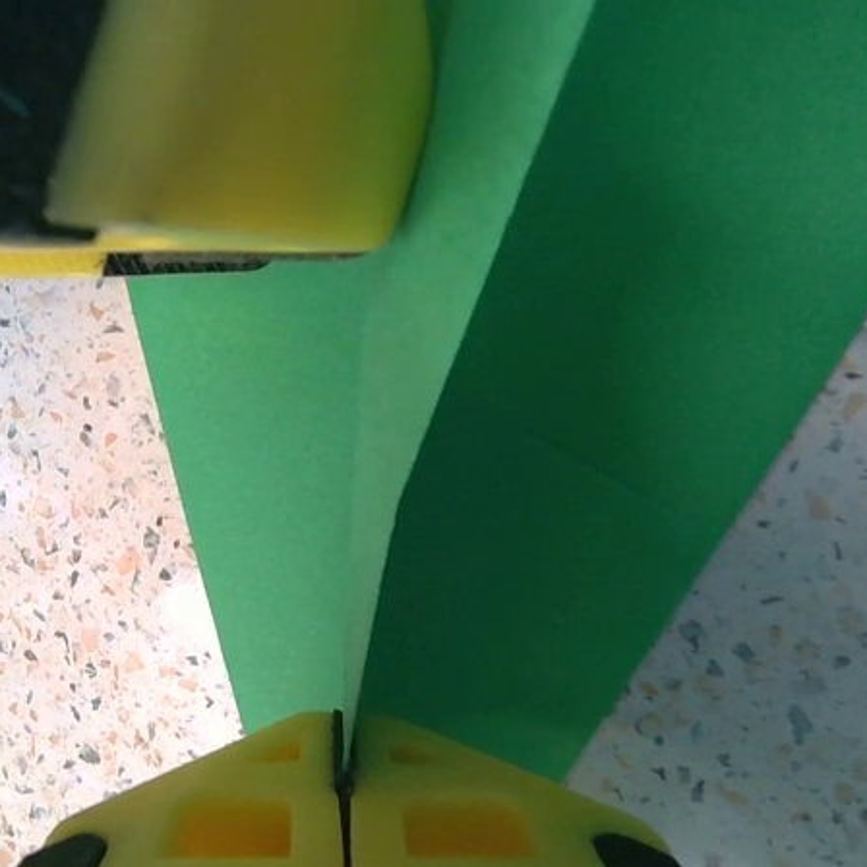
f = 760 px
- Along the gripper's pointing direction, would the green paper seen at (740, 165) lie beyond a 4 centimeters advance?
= No.
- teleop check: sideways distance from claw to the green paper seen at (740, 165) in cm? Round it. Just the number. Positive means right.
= +4
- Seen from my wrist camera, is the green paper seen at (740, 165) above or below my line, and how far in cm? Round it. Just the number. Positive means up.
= +7
